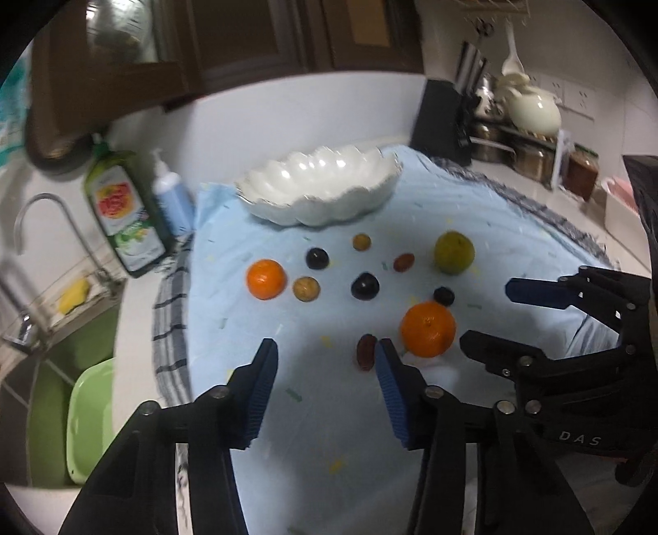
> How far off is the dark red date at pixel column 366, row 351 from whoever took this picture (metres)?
0.200 m
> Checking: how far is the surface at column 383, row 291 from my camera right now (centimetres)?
26.1 cm
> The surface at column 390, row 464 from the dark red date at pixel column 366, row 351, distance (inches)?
3.7 in
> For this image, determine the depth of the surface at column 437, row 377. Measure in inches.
6.9 in
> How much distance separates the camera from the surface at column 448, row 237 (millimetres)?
250 mm
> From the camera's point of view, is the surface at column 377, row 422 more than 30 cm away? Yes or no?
No
